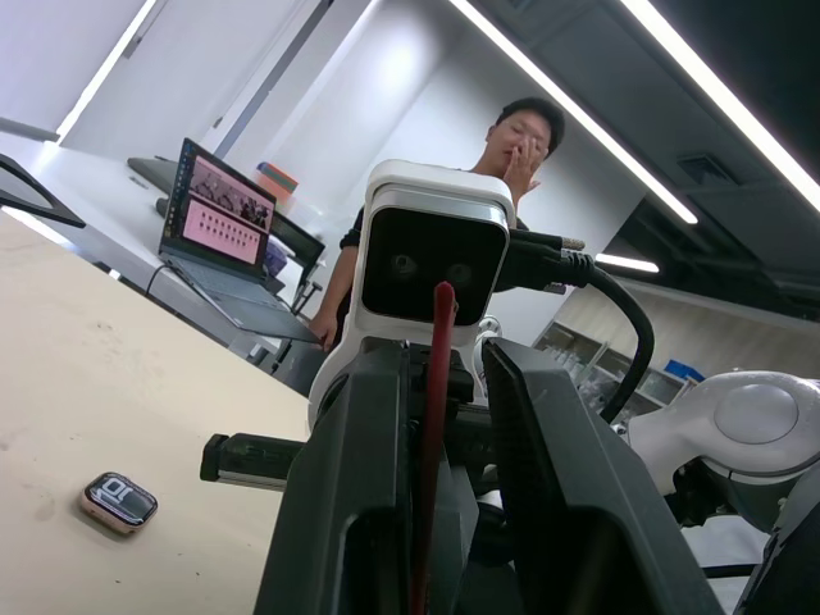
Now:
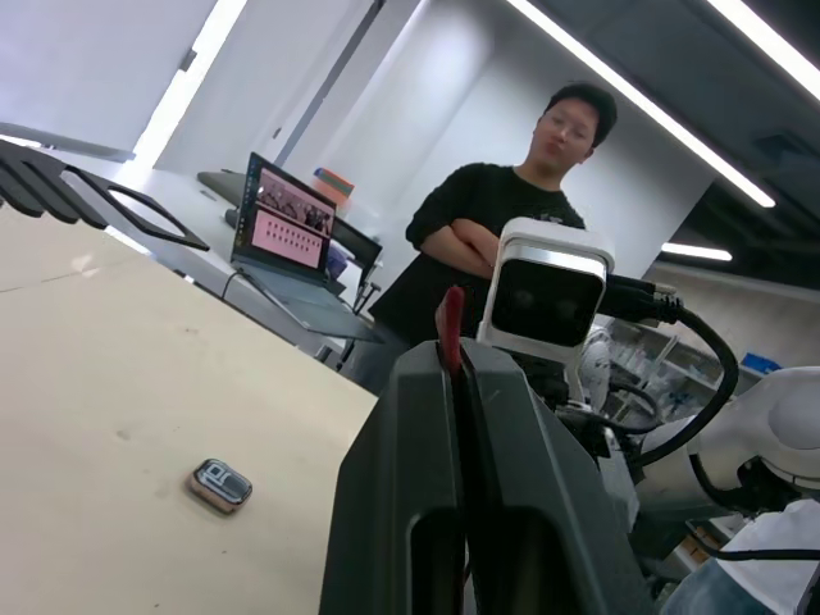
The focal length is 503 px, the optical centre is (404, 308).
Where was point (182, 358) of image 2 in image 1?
[89, 357]
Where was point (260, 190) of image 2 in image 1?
[194, 179]
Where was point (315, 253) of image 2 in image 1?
[253, 248]
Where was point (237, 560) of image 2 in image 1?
[134, 589]
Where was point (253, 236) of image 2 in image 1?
[184, 227]
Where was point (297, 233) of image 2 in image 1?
[234, 227]
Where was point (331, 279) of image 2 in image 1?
[269, 277]
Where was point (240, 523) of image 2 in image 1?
[139, 546]
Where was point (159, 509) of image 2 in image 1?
[40, 533]
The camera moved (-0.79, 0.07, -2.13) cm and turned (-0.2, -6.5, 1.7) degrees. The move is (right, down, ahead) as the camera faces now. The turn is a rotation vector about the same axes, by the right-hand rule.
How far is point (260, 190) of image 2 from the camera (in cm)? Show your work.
Same point in image 1: (194, 179)
Lens distortion: small
With the camera's turn undone = (194, 179) rotated by (0.2, 6.5, -1.7) degrees = (255, 188)
Disparity in x = 255 - 260 = -5 px, too small to triangulate
Depth ≈ 98.8 cm
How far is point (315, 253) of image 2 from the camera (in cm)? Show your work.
Same point in image 1: (253, 248)
Lens distortion: small
With the camera's turn undone = (253, 248) rotated by (0.2, 6.5, -1.7) degrees = (312, 251)
Disparity in x = 312 - 315 = -3 px, too small to triangulate
Depth ≈ 115.0 cm
